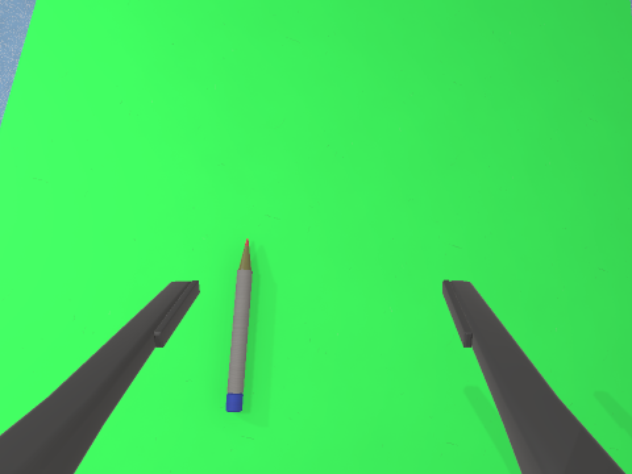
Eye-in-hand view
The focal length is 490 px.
lens-to-marker at (240,333) distance (inches):
14.8
estimated depth of point (396,381) (inches):
16.1
straight-line distance point (203,466) to the marker at (240,333) (inches):
3.8
point (411,150) depth (from camera) (inches):
18.3
point (203,466) distance from viewpoint (inches):
14.2
depth separation point (353,132) to point (457,0) (inches):
2.7
